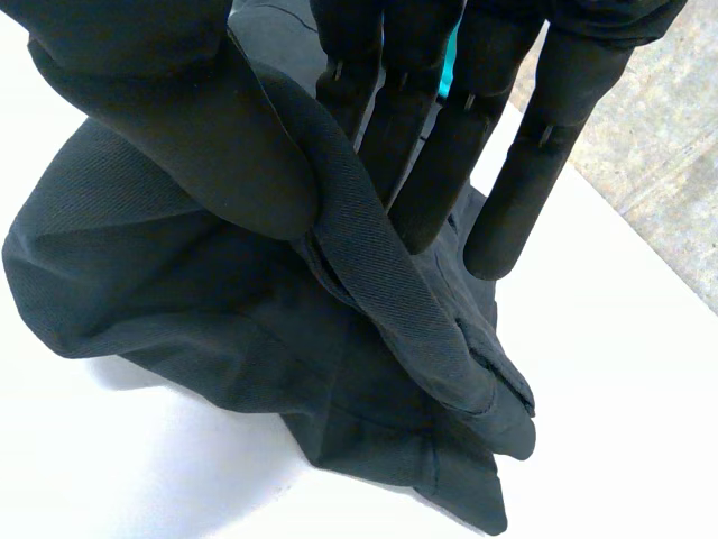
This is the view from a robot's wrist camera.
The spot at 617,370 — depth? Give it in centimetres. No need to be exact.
31 centimetres
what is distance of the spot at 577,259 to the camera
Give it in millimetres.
413 millimetres
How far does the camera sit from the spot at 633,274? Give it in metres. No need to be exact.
0.48 metres
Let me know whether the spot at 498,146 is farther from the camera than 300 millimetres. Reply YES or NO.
YES
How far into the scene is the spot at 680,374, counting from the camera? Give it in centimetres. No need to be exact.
37 centimetres
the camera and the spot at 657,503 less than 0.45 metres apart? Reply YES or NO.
YES
